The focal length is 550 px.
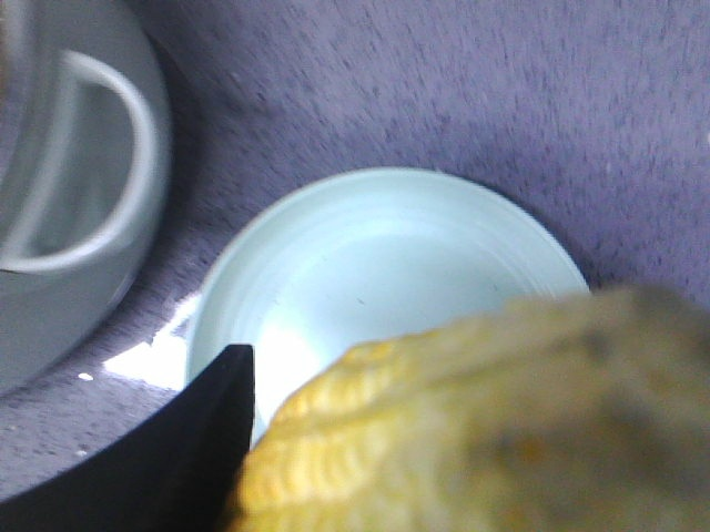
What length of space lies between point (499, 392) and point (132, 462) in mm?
60

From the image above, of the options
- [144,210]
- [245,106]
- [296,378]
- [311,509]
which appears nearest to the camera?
[311,509]

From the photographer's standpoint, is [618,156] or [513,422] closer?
[513,422]

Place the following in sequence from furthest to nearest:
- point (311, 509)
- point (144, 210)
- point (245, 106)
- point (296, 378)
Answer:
point (245, 106)
point (296, 378)
point (144, 210)
point (311, 509)

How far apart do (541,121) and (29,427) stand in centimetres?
32.0

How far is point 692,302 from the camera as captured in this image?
289 mm

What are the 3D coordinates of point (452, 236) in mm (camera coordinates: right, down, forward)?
(49, -6, 278)

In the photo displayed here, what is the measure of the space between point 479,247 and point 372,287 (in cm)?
5.9

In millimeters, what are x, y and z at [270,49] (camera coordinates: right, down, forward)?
(-48, -113, 312)

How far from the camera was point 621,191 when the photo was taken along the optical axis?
0.296m

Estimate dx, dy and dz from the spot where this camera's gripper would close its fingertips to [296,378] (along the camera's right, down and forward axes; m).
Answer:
(-0.031, 0.037, 0.165)

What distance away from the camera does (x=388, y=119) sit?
30.2 cm

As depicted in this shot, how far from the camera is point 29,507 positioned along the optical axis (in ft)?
0.197

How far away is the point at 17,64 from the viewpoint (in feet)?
0.560

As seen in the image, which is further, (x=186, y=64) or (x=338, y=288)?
(x=186, y=64)

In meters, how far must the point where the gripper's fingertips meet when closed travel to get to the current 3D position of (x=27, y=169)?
0.126

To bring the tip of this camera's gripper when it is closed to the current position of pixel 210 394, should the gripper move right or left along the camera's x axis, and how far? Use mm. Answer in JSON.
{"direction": "left", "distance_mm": 24}

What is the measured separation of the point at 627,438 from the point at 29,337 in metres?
0.225

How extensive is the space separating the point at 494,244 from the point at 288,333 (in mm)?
114

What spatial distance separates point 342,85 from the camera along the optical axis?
1.005ft

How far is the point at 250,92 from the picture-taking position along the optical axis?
1.014 feet

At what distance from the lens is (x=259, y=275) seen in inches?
11.13

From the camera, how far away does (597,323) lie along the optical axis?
0.078 metres

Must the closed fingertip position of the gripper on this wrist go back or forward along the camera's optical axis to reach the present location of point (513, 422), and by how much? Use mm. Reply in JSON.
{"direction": "back", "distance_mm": 32}

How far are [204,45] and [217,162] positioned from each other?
6.8cm

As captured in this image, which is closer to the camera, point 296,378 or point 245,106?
point 296,378

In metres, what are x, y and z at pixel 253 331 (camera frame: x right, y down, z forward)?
(-0.053, 0.043, 0.286)
